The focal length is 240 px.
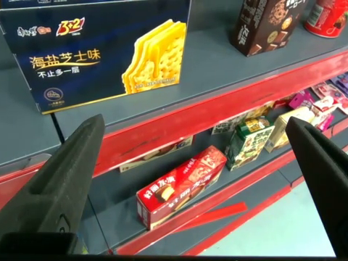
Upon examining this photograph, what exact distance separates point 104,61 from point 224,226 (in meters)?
0.804

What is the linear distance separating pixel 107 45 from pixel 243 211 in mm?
846

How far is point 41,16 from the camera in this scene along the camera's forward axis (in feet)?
0.593

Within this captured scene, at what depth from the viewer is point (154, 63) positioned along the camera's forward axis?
0.848 ft

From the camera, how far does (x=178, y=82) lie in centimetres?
29.6

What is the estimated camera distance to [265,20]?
31.1 centimetres

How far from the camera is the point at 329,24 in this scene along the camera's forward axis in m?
0.390

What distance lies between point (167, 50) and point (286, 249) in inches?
47.49

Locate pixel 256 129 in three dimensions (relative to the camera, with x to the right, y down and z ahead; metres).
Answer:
(0.218, -0.001, 0.616)

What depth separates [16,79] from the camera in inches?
10.89

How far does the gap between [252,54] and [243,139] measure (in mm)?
301

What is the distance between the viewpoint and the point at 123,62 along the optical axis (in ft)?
0.790

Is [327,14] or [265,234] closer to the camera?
[327,14]

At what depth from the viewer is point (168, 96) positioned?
0.924ft

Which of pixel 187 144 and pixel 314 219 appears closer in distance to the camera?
pixel 187 144

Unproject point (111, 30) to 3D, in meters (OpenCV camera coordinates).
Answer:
(-0.056, -0.089, 0.212)

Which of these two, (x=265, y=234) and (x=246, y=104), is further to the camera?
(x=265, y=234)
